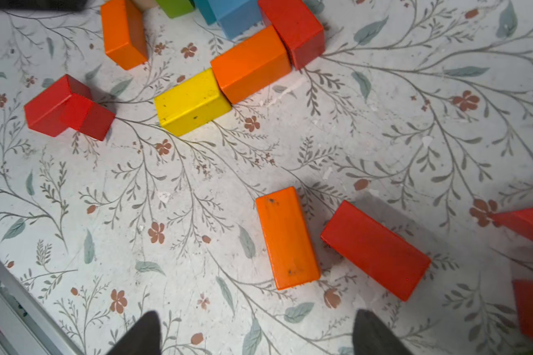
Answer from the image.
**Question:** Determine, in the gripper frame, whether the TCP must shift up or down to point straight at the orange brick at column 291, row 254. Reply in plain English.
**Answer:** In the end effector's frame, the vertical direction toward the orange brick at column 291, row 254 is down.

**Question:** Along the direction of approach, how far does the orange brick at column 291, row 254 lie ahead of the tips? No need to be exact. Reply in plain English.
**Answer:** The gripper's remaining advance to be level with the orange brick at column 291, row 254 is 8 cm.

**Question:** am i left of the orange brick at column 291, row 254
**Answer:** yes

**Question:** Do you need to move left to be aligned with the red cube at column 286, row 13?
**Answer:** no

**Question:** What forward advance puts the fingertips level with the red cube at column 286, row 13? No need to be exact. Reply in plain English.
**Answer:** To be level with the red cube at column 286, row 13, the gripper must still advance 19 cm.

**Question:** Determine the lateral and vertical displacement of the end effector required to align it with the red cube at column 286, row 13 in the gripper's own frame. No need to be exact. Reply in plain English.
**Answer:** To center the red cube at column 286, row 13 on the tool axis, the gripper moves 2 cm right and 9 cm up.

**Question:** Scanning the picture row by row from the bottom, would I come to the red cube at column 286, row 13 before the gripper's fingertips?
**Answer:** No.

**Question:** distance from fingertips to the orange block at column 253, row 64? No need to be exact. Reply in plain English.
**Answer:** The Euclidean distance from the gripper fingertips to the orange block at column 253, row 64 is 18 cm.

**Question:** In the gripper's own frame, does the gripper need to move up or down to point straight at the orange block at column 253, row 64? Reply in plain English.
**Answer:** In the end effector's frame, pointing straight at the orange block at column 253, row 64 requires the gripper to move up.

